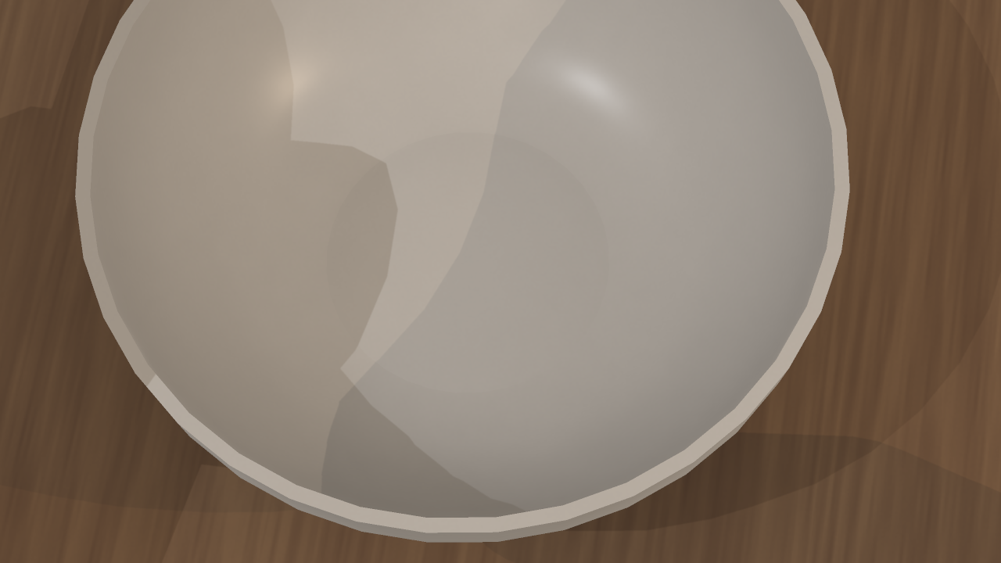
Calculate the distance from the bowl at pixel (461, 242) to the spot at pixel (32, 106). Reply in plain English. Answer: The real-world distance between the bowl at pixel (461, 242) and the spot at pixel (32, 106) is approximately 10.3 cm.
Depth of the bowl at pixel (461, 242) from the viewer? Reply in plain English. Answer: The bowl at pixel (461, 242) appears at a camera distance of 60.7 cm.
At what distance from the camera does the spot at pixel (750, 490) appear? Reply in plain English. Answer: Measured from the camera, the spot at pixel (750, 490) is 58.9 cm away.
If you measured straight from the spot at pixel (199, 114) to the spot at pixel (412, 186) with a ruler, what would you get? Reply in plain English. Answer: In the real scene, the spot at pixel (199, 114) and the spot at pixel (412, 186) are separated by 5.0 cm, point to point.
